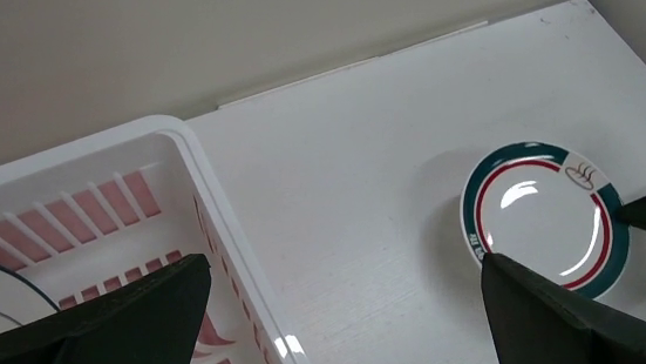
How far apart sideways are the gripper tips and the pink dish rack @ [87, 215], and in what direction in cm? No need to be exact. It's 23cm to the left.
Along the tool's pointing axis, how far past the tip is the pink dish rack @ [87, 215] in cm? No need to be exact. Around 16cm to go.
